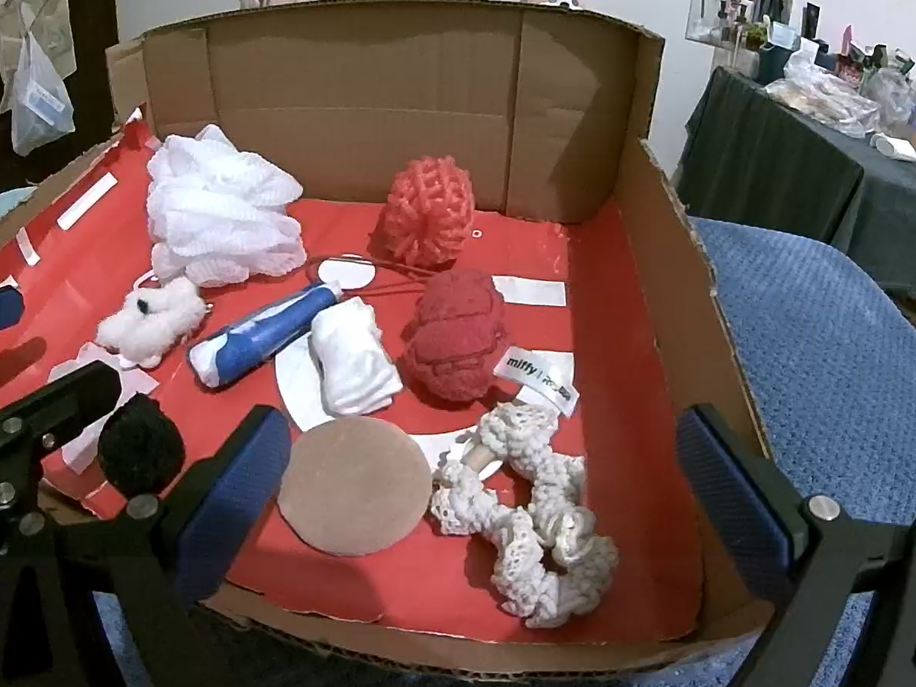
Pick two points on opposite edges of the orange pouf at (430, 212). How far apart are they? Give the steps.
Actual size ≈ 4.6 cm
Opposite edges: (388, 197), (472, 228)
Size in the image = √((472 − 388)² + (228 − 197)²) = 90 px
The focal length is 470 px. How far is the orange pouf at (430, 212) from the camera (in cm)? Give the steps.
Depth = focal length × actual size / size in the image = 470 × 4.6 / 90 = 24.0 cm
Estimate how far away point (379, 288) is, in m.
0.24
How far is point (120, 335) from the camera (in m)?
0.17
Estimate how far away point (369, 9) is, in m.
0.24
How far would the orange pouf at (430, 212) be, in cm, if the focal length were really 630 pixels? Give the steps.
Depth = focal length × actual size / size in the image = 630 × 4.6 / 90 = 32.2 cm
